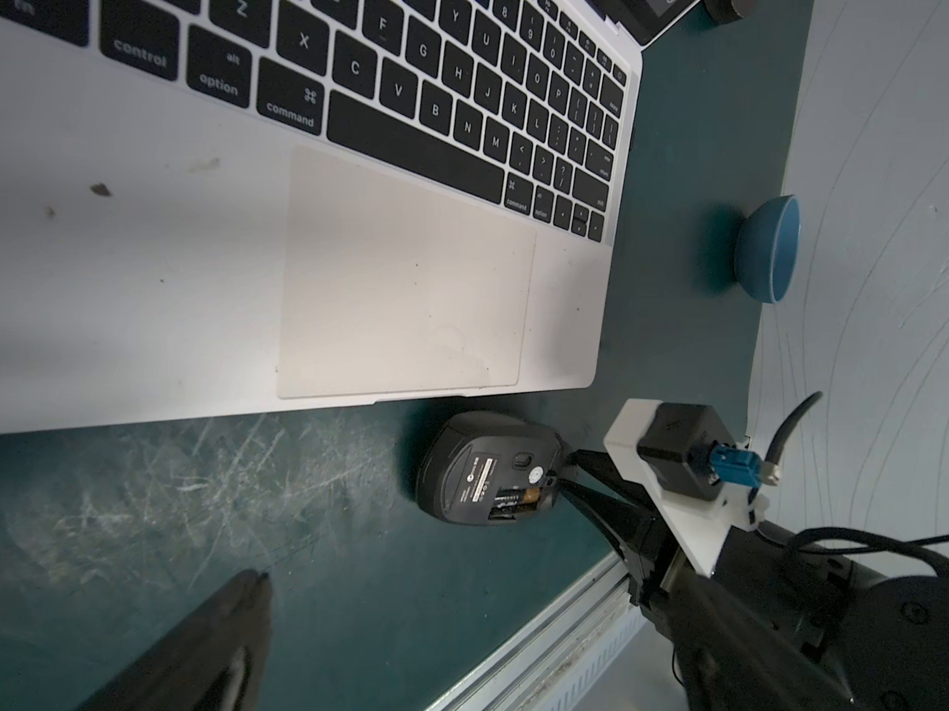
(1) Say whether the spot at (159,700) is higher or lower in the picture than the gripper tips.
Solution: In the picture, the spot at (159,700) appears lower than the gripper tips.
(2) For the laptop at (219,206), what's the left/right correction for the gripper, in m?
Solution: 0.080 m left, roughly.
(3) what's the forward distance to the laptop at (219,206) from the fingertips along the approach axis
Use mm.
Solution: The laptop at (219,206) is 77 mm ahead.
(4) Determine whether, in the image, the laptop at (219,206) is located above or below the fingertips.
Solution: In the image, the laptop at (219,206) is above the fingertips.
